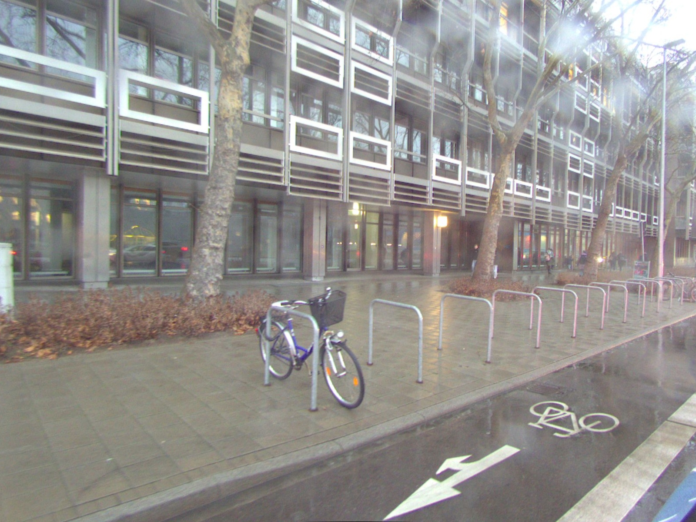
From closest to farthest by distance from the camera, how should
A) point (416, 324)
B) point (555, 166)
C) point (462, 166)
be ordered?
point (416, 324)
point (462, 166)
point (555, 166)

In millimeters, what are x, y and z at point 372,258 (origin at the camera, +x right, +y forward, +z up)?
(1347, 23308, 118)

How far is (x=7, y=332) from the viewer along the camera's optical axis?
6252 millimetres

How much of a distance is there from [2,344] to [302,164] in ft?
37.4

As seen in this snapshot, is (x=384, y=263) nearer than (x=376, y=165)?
No

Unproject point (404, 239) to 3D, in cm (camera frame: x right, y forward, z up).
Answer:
(372, 2817, 134)

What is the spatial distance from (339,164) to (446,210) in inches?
346

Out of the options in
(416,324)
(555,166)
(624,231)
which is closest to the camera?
(416,324)

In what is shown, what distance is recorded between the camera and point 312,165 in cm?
1587

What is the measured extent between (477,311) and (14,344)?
8.74 metres

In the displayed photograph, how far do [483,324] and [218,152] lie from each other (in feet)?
20.0

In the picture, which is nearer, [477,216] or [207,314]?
[207,314]

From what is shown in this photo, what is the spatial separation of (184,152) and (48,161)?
131 inches

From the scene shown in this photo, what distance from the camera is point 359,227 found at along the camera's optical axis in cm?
2412

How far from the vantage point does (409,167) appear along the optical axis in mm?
19450

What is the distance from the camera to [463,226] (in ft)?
90.9

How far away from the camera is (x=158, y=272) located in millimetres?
15518

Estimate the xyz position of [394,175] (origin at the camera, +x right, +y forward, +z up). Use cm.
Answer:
(187, 1720, 328)

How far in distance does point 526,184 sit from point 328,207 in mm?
14149

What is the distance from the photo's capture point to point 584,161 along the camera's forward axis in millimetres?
30125

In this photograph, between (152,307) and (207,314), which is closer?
(152,307)

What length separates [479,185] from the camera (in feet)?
76.1

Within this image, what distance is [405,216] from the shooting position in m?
26.0
